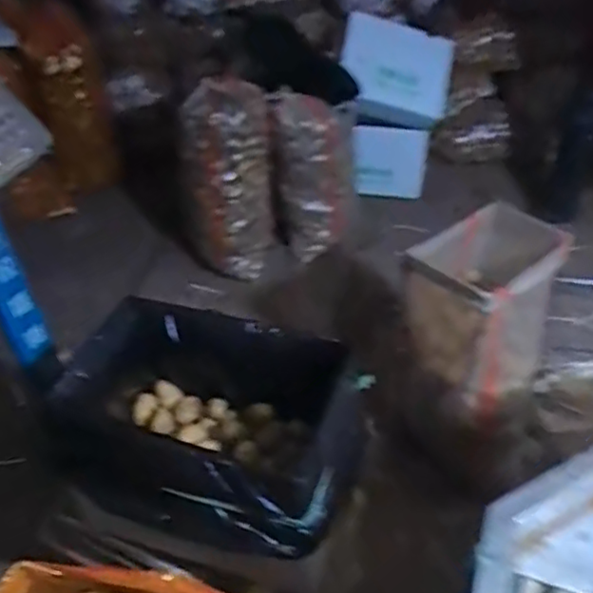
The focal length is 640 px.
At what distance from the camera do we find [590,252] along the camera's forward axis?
6.643 feet

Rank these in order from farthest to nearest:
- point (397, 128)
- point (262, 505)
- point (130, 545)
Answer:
point (397, 128) > point (130, 545) > point (262, 505)

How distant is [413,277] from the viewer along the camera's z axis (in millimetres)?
1215

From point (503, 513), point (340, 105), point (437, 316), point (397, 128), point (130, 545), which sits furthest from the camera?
point (397, 128)

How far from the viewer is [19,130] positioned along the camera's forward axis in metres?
0.910

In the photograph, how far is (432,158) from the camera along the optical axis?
251.3 centimetres

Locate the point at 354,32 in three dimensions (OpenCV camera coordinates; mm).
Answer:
(187, -845, 2036)

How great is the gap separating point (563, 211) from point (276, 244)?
956 millimetres

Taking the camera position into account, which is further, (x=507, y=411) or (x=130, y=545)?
(x=507, y=411)

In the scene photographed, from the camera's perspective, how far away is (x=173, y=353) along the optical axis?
1.031m

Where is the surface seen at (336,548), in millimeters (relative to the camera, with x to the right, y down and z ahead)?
(75, 468, 1179)

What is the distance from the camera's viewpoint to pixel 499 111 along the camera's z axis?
249.9 centimetres

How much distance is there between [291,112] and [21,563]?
1.578m

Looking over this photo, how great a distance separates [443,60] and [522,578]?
2009 mm

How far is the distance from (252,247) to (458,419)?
0.999 metres

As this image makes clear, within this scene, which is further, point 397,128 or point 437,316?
point 397,128

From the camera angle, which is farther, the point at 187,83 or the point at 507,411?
the point at 187,83

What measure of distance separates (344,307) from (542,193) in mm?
799

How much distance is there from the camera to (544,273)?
120.5 centimetres

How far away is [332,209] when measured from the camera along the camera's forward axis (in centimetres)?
203.1

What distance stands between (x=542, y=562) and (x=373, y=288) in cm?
149.3

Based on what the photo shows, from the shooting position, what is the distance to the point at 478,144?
2.546 meters

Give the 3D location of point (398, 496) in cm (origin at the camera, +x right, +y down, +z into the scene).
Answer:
(19.1, 37.4, 118.8)
